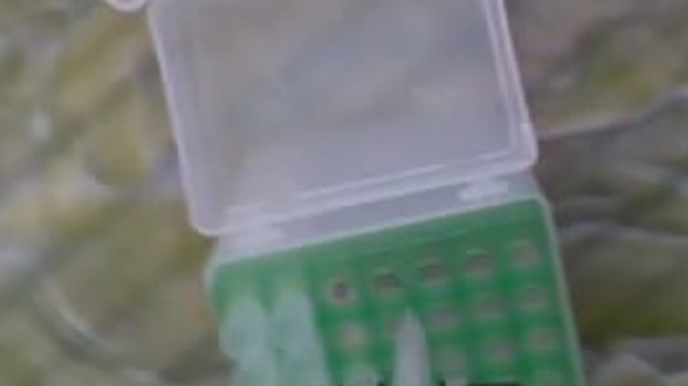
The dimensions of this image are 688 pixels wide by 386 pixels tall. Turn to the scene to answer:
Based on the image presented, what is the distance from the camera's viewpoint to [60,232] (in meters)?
0.561

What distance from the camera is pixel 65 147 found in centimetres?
54.4

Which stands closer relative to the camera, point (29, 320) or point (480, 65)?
point (480, 65)

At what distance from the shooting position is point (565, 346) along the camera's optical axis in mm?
428

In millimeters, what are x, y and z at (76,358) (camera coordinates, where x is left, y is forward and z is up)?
(129, 588, -79)

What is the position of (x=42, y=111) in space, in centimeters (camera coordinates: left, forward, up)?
(13.6, 53.7, 3.7)

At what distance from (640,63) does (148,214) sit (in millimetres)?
240

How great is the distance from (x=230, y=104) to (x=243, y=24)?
0.126 feet

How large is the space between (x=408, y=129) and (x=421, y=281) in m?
0.134

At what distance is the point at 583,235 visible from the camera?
0.561 m

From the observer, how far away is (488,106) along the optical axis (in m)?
0.534

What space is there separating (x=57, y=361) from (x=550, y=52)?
0.281 metres

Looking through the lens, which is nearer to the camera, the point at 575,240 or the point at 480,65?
the point at 480,65

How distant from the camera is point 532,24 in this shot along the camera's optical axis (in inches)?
20.43

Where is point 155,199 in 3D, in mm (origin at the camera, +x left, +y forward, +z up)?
(87, 554, -2)

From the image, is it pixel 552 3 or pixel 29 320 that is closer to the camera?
pixel 552 3

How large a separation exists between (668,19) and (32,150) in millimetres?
297

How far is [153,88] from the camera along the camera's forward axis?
1.746 ft

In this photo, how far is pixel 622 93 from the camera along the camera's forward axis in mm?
532

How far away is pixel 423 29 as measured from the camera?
520 millimetres

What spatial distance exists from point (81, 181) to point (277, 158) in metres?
0.091
